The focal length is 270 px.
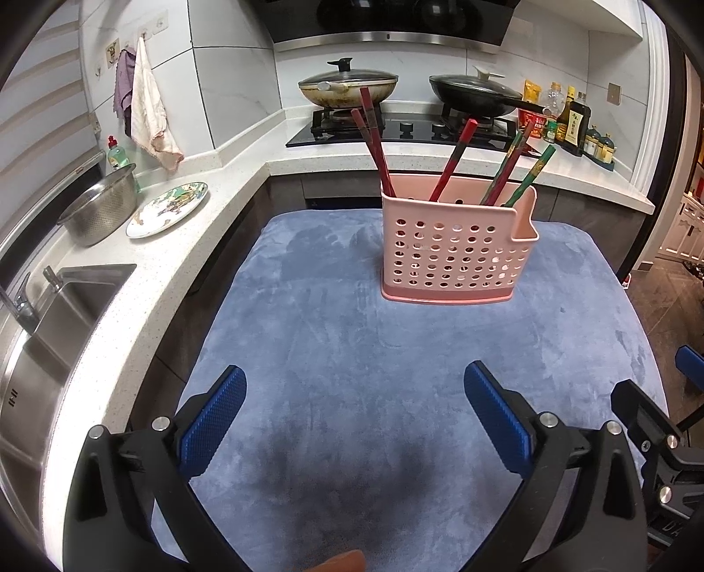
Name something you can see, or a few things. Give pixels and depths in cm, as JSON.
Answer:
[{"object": "pink utensil basket", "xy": [458, 251], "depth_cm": 27.0}, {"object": "blue mat", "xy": [352, 352], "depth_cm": 29.6}, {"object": "stove", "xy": [409, 130], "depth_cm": 63.9}]

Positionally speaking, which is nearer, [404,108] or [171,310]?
[171,310]

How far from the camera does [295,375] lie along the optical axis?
0.280m

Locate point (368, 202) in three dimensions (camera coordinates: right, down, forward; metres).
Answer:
(0.040, -0.213, 0.673)

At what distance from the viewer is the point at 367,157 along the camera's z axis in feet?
1.874

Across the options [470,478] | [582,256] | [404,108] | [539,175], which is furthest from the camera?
[404,108]

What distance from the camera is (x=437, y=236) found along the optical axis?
0.865ft

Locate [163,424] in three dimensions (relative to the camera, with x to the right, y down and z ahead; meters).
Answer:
(-0.059, 0.044, 0.061)

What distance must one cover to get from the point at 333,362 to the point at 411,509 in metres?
0.177

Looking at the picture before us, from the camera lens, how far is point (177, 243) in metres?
0.368

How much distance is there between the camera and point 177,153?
1.815 ft

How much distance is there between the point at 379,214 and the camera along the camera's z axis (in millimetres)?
474

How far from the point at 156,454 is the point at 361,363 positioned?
24.9 cm

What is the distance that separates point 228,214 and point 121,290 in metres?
0.240

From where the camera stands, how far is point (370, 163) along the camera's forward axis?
1.902ft

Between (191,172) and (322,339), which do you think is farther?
(191,172)

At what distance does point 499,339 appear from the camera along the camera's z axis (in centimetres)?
28.7

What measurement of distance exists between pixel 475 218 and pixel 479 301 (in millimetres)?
132
